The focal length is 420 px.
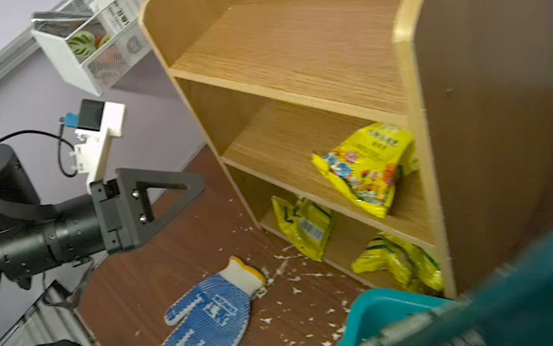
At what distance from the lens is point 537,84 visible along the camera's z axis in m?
0.489

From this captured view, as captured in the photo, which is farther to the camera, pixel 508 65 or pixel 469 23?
pixel 508 65

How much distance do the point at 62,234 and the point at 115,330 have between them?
365 millimetres

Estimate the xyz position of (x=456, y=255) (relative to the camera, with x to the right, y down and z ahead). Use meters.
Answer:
(0.159, 0.070, 0.433)

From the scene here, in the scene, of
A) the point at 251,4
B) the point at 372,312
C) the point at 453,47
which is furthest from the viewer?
the point at 251,4

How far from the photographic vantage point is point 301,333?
581 mm

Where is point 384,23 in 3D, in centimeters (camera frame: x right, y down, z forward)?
(9.4, -12.9, 40.7)

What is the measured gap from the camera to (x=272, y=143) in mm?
581

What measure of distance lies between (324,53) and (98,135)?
227mm

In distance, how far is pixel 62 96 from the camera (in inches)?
28.13

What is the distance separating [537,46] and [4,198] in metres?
0.513

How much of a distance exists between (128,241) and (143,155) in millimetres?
554

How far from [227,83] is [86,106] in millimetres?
146

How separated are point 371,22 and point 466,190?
163mm

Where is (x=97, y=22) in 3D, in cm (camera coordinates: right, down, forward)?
(-27.7, -21.7, 59.1)

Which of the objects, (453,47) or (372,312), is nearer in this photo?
(453,47)

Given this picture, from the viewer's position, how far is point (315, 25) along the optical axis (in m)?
0.442

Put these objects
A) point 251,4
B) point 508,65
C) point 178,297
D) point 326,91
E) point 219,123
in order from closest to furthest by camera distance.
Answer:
point 326,91 < point 508,65 < point 251,4 < point 219,123 < point 178,297

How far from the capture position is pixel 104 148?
1.244 feet

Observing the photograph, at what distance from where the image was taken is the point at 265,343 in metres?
0.584

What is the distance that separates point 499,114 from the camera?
0.421 meters

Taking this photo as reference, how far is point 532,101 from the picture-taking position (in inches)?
19.35

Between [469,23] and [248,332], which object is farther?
[248,332]
